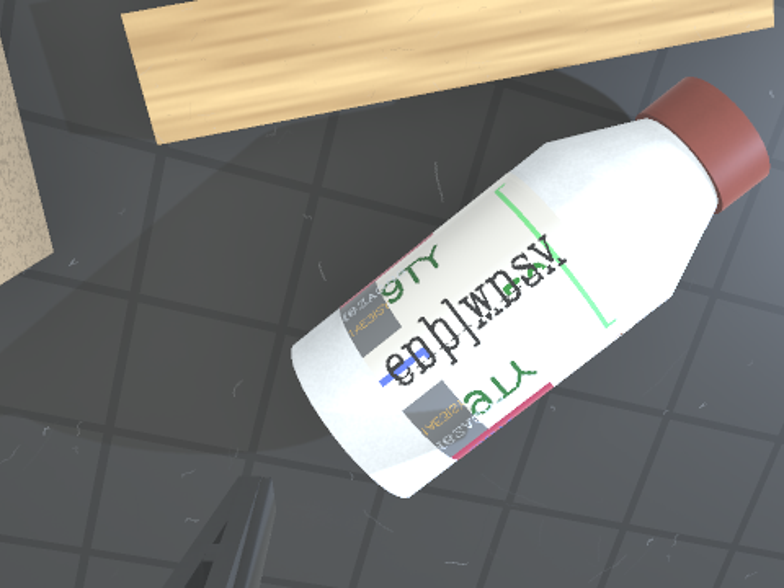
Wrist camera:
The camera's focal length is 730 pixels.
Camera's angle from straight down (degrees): 17
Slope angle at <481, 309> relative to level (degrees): 25
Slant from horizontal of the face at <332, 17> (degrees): 0
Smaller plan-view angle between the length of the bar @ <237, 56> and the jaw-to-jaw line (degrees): 10
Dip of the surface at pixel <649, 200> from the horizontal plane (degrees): 29
